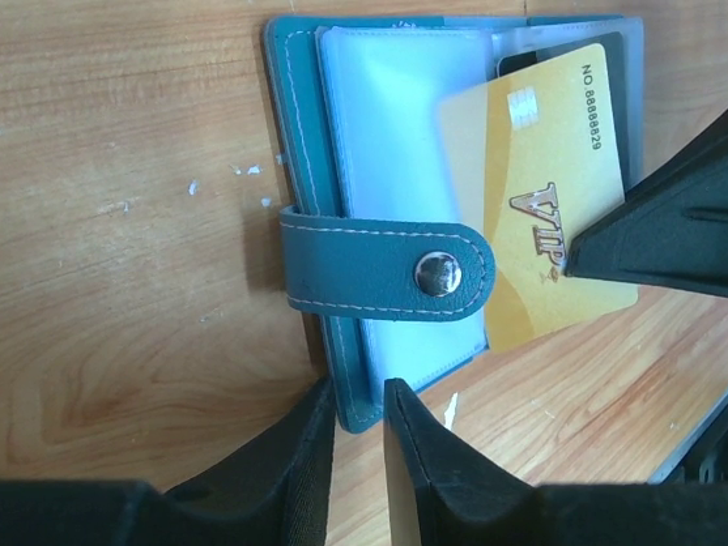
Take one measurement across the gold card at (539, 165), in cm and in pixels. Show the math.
True size ≈ 8.2 cm
Opposite edges: (518, 72), (575, 322)
Size in the image = √((575 - 518)² + (322 - 72)²) = 256 px
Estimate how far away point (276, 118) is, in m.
0.13
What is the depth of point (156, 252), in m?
0.12
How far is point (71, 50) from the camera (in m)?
0.10
